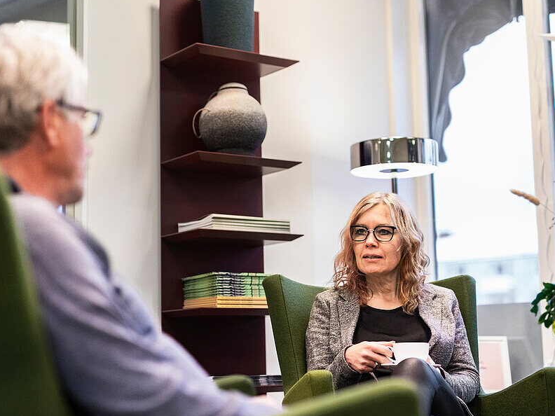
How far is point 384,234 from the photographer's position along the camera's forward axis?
9.66 ft

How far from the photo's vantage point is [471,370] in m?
2.75

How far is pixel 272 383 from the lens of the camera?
3.44 m

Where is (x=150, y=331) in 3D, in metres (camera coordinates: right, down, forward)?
(-0.17, 0.17, 1.11)

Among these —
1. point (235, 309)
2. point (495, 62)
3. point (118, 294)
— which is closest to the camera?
point (118, 294)

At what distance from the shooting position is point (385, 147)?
3.92 metres

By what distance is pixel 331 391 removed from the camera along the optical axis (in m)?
2.31

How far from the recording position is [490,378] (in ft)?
14.0

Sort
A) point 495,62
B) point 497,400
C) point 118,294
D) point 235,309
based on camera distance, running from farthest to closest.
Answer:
point 495,62 > point 235,309 > point 497,400 > point 118,294

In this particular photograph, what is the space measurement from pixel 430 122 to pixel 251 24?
5.17 feet

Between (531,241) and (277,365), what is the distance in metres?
1.54

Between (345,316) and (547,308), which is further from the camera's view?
(547,308)

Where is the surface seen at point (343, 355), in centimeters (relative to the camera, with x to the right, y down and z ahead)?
(22, 49, 267)

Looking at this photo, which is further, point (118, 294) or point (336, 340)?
point (336, 340)

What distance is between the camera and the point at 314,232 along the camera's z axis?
4225mm

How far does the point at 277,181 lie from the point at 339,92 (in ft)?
2.47

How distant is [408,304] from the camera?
2873 mm

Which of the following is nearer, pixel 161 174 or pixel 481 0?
pixel 161 174

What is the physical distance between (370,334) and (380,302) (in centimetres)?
16

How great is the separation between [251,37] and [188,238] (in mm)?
995

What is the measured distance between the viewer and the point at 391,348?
2.56 meters

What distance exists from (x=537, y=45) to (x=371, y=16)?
0.97 m

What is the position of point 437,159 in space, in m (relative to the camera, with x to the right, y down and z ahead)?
(0.81, -0.25, 4.10)
